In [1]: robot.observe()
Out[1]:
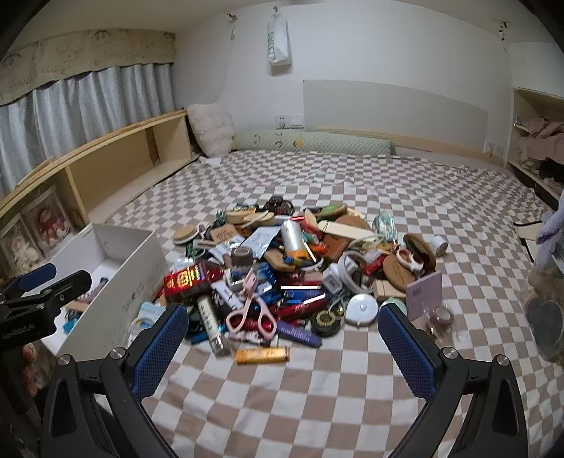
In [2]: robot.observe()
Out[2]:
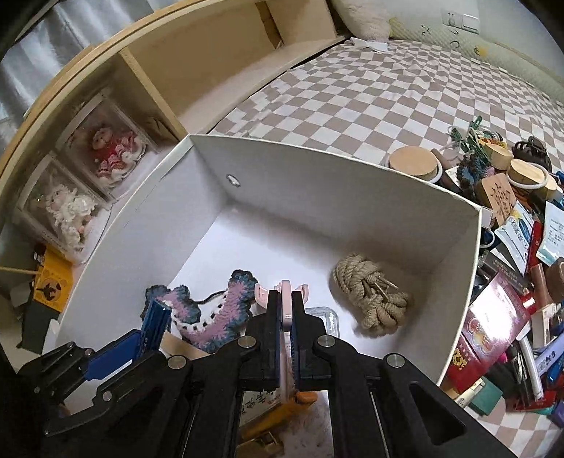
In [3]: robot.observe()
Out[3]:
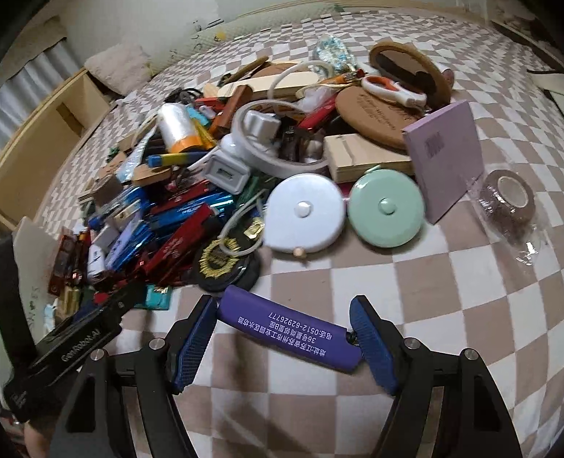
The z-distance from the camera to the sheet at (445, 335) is 9.0 cm.
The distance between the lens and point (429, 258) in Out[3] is 11.7 cm.
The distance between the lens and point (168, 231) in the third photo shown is 17.2 cm.
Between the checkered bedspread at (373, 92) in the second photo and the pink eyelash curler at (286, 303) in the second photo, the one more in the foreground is the pink eyelash curler.
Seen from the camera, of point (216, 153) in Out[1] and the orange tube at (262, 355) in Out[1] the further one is point (216, 153) in Out[1].
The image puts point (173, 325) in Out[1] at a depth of 8.9 cm.
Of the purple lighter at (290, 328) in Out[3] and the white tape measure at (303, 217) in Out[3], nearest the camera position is the purple lighter.
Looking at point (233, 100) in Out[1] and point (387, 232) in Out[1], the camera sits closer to point (387, 232) in Out[1].
